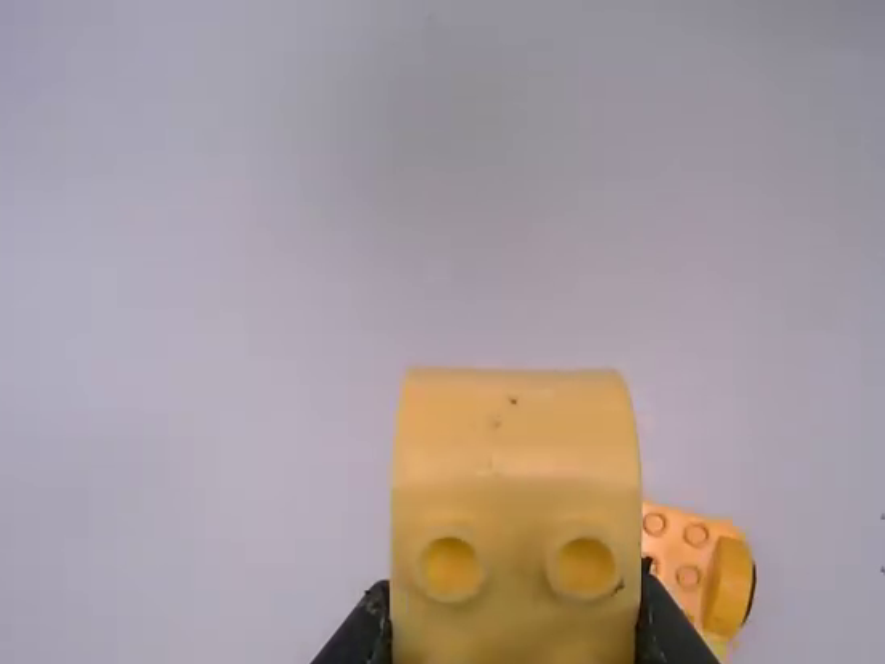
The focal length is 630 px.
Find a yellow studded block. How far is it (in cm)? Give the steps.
Pixel: (517, 520)
Endpoints: (393, 553), (639, 556)
Span in pixels = sqrt((639 - 393)^2 + (556 - 553)^2) = 246 px
Physical span ≈ 3.2 cm
Depth = focal length * physical span / span in pixels = 630 * 3.2 / 246 = 8.2 cm
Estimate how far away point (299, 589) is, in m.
0.266
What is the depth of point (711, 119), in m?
0.310
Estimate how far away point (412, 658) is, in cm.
8.0
